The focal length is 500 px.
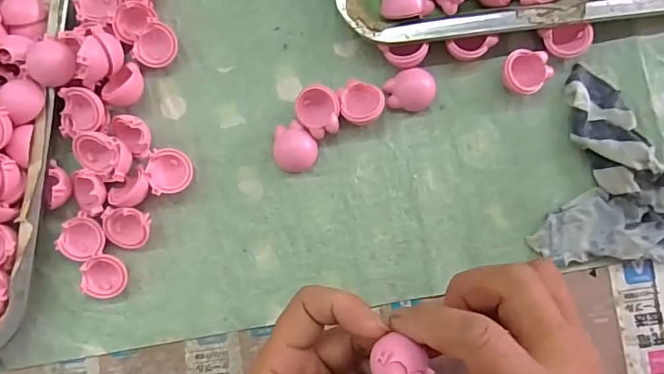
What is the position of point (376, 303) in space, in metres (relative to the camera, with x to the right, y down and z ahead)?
(0.030, 0.078, 0.335)

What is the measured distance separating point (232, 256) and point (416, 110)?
15.8cm

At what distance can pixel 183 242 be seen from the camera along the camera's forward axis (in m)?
0.339

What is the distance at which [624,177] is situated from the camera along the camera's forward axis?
314 mm

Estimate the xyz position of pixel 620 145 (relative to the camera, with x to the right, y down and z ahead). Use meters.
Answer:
(0.179, -0.026, 0.310)

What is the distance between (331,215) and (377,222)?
0.105ft

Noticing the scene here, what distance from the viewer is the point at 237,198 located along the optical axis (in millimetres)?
340

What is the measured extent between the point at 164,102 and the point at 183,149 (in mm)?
36

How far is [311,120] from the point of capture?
331mm

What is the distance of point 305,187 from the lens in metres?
0.339

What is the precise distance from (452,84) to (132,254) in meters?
0.247

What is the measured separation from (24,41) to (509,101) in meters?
0.322

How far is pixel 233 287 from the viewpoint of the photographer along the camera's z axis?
1.102 feet

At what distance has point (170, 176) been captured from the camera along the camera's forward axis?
33.4 cm

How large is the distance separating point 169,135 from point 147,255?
83mm

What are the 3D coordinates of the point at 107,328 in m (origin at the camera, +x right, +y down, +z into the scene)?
(-0.152, 0.095, 0.338)

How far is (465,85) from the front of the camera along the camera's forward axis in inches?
13.49

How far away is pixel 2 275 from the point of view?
1.059ft
